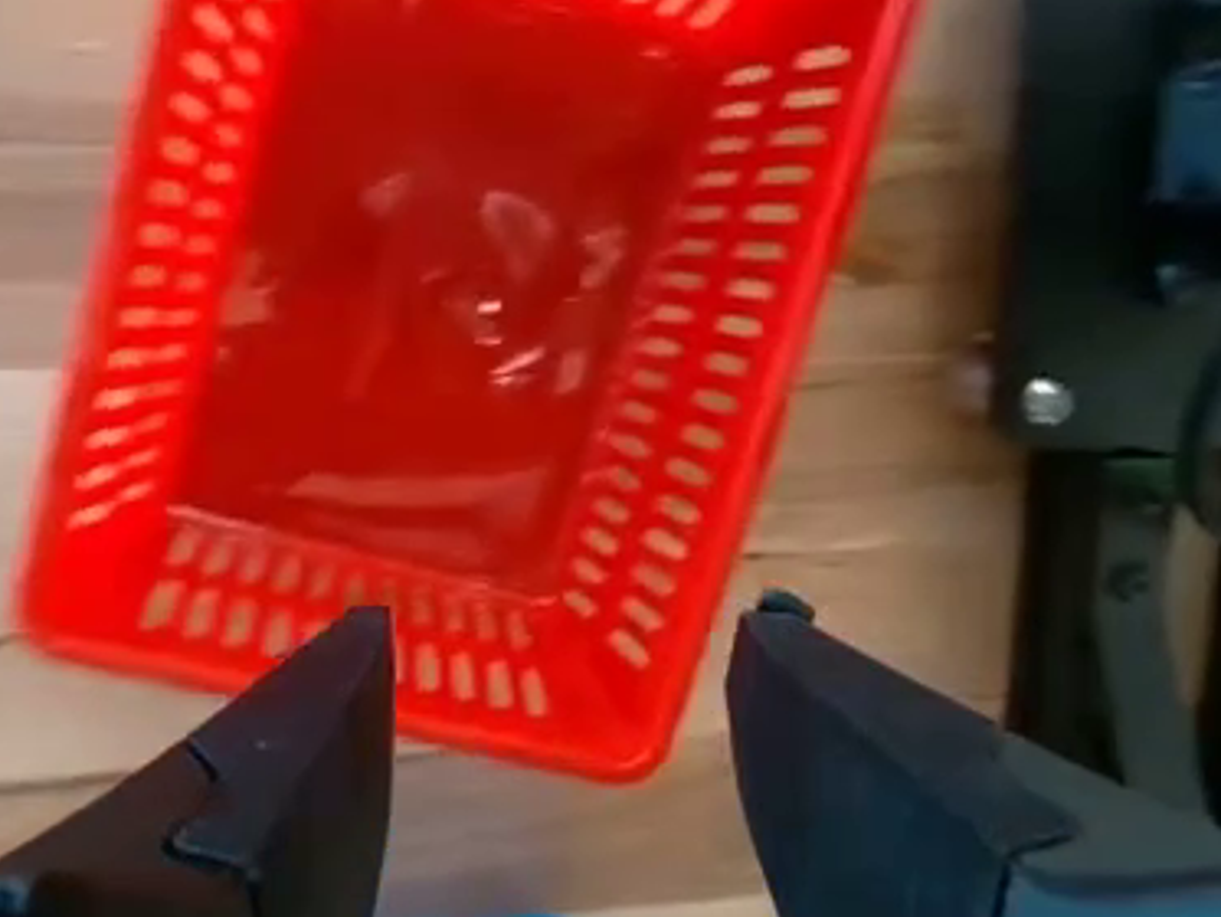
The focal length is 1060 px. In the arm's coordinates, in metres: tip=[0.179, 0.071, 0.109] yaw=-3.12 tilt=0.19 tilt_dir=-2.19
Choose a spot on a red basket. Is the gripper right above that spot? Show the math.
Red basket: pixel (466, 316)
Where the gripper would land: (449, 433)
Offset right in the image ≈ 0.004 m
Offset up in the image ≈ 0.025 m
Image right, in the arm's axes = (cos(yaw), sin(yaw)) = (cos(-3.12), sin(-3.12)) = (-1.000, -0.022)
Image up, in the arm's axes = (-sin(yaw), cos(yaw)) = (0.022, -1.000)
Move = offset right · image right + offset up · image up = 0.004 · (-1.000, -0.022) + 0.025 · (0.022, -1.000) = (-0.003, -0.025) m
Goal = tip + move = (0.179, 0.071) + (-0.003, -0.025) = (0.176, 0.046) m
Length of the move = √((-0.003)² + (-0.025)²) = 0.025 m
Lined up (within 0.02 m)? 0.025 ≥ 0.02, so no
